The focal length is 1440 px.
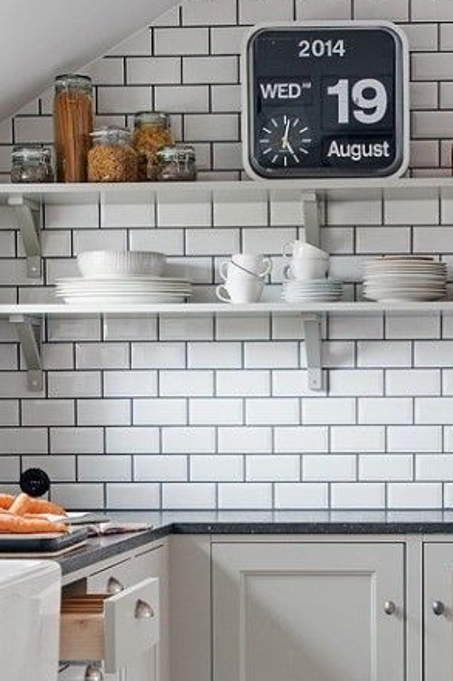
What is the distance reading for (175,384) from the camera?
428 centimetres

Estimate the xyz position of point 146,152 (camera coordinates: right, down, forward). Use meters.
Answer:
(-0.22, -0.53, 4.17)

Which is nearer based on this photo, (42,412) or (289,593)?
(289,593)

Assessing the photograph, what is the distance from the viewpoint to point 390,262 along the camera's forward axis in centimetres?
394

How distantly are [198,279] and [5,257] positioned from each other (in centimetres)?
58

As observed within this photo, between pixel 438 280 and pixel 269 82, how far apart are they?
2.41 feet

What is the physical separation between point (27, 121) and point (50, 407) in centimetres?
84

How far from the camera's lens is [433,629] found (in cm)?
358

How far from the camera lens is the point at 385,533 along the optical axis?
3.61 m

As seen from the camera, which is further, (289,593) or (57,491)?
(57,491)

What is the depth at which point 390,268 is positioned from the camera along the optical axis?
3938mm

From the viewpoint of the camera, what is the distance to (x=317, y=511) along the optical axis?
403 centimetres

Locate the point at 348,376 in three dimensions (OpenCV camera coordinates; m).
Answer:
(0.36, 0.11, 4.21)

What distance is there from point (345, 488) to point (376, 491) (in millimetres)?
91

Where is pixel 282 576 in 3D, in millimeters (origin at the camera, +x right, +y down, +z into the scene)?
(141, 604, 3656)

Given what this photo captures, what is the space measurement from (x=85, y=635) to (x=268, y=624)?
4.20 ft

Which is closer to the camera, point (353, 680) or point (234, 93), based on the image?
point (353, 680)

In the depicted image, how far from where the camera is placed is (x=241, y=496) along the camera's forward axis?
166 inches

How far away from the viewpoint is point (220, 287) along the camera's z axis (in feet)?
13.8

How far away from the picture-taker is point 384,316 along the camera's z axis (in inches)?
166

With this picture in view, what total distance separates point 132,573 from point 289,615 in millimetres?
584
